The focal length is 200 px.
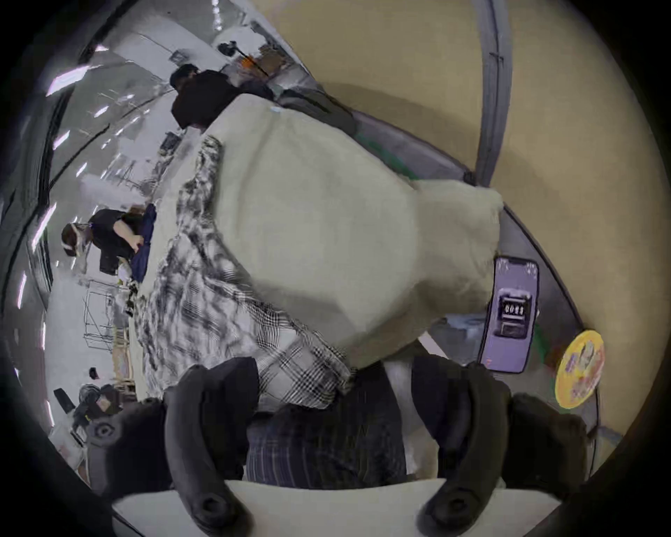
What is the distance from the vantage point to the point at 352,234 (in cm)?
15.4

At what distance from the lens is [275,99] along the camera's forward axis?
2.124 ft

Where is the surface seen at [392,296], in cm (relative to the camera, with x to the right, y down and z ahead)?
(4.0, 1.9, 13.5)

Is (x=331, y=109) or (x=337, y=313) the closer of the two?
(x=337, y=313)

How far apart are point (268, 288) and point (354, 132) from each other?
37.94 inches

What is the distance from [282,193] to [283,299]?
0.398 ft

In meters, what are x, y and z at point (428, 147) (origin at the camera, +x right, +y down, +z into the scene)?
(0.349, -0.457, 0.605)

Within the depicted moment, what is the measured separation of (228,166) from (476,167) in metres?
0.671

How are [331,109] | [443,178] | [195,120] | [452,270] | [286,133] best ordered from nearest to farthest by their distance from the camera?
[452,270] → [286,133] → [443,178] → [331,109] → [195,120]

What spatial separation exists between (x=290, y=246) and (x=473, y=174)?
2.094 ft

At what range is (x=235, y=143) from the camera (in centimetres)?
39.2

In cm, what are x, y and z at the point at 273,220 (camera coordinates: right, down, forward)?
(-6.9, -5.3, 20.8)

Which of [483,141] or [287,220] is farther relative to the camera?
[483,141]

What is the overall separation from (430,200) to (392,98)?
665 mm

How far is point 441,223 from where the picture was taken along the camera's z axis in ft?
0.455

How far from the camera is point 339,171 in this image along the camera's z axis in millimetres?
180

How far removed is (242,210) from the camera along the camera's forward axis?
25.2 centimetres

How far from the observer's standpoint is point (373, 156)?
0.552 feet

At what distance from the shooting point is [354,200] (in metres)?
0.161

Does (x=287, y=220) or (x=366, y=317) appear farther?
(x=287, y=220)

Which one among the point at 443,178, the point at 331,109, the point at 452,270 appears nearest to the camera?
the point at 452,270

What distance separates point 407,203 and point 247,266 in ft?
0.569

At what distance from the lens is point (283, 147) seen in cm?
25.2
